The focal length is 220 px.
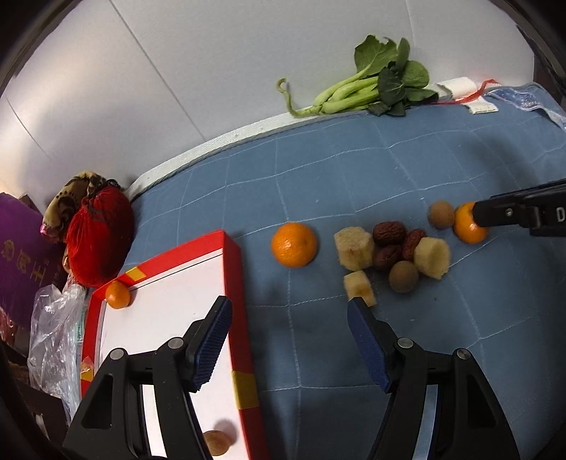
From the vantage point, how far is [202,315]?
0.17 m

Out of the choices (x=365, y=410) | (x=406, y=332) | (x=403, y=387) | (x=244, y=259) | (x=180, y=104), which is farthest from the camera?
(x=180, y=104)

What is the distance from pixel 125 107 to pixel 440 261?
1.555 feet

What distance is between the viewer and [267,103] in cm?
28.9

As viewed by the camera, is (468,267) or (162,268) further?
(162,268)

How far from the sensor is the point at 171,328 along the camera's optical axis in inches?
6.86

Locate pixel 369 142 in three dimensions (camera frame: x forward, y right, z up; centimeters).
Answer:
(21.5, 9.2, 11.3)

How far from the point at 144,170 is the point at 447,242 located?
509 millimetres

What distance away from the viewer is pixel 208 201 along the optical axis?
0.809ft

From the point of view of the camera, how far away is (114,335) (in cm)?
19.4

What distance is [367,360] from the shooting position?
0.08m

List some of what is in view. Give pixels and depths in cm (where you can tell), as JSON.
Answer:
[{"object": "clear plastic bag", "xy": [52, 329]}, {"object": "purple bag", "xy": [17, 262]}, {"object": "red-rimmed white tray", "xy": [234, 282], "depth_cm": 16.1}, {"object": "brown longan", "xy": [215, 442]}, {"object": "small orange", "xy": [117, 294], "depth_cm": 19.5}, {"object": "red pouch", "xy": [97, 237]}]

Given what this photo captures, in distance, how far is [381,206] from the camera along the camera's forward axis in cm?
17.5

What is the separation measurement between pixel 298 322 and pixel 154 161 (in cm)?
40.5

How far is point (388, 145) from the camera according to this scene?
0.20 m

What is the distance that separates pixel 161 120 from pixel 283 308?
0.36m

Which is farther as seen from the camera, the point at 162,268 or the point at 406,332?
the point at 162,268

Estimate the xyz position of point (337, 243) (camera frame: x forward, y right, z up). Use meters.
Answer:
(0.158, 0.036, 0.000)
